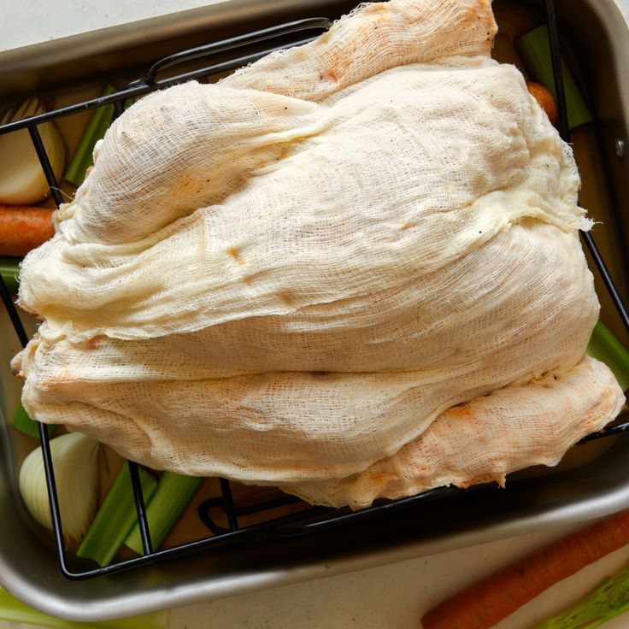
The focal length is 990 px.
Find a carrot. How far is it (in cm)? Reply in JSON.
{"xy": [543, 99], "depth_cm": 70.9}
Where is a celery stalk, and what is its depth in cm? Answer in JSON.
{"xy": [546, 76], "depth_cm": 73.0}
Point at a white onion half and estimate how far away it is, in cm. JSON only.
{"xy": [66, 483], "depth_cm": 71.4}
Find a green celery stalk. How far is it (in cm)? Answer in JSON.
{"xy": [114, 517], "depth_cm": 72.7}
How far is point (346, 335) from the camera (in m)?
0.573
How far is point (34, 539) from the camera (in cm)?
71.4
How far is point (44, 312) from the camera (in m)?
0.590
